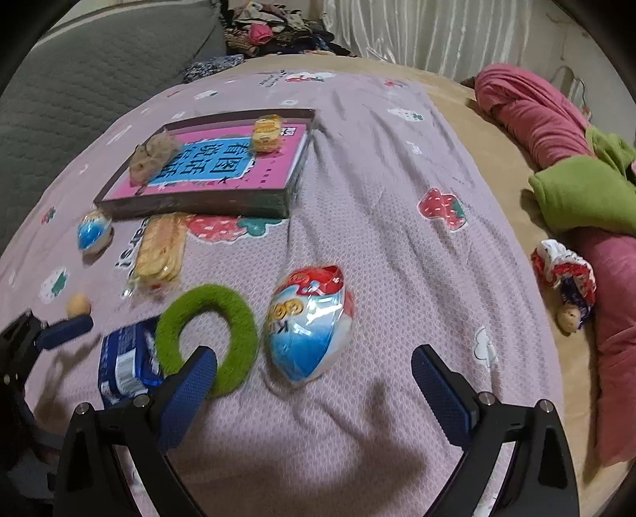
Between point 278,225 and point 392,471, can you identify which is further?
point 278,225

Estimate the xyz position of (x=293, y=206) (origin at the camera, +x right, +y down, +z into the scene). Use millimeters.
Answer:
(-22, -72, 239)

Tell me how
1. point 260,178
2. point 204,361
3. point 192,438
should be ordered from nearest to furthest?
1. point 204,361
2. point 192,438
3. point 260,178

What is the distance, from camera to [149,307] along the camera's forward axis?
0.17 metres

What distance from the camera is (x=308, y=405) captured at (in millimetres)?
134

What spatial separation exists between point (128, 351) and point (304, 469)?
141mm

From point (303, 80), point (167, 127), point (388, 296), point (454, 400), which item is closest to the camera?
point (454, 400)

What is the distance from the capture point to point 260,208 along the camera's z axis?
0.773ft

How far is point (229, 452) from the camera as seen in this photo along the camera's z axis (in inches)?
4.69

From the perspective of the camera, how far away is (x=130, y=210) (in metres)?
0.24

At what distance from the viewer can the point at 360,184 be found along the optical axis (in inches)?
10.24

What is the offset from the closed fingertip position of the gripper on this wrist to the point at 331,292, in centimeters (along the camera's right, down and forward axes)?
(0.7, -2.9, 0.0)

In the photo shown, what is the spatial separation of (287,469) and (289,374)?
6.5 cm

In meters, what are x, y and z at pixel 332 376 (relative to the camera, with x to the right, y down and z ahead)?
(0.010, 0.062, 0.145)

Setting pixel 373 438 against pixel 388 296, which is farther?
pixel 388 296

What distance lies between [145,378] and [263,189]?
0.19 meters

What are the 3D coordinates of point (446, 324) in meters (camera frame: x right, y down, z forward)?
(0.099, 0.035, 0.163)

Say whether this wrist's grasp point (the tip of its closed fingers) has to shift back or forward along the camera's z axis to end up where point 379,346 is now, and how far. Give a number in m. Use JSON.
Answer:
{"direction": "forward", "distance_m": 0.028}

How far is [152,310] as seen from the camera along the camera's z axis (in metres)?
0.17

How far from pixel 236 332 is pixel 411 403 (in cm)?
12.2

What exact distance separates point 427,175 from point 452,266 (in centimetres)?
14.7

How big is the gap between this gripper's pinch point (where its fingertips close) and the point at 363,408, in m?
0.05

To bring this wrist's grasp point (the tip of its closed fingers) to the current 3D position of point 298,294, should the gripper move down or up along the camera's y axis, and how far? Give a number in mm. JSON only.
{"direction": "up", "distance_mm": 28}

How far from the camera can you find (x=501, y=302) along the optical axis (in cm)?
17.3

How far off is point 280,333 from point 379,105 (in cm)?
50.0

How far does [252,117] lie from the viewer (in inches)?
13.72

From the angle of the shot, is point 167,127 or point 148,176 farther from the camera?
point 167,127
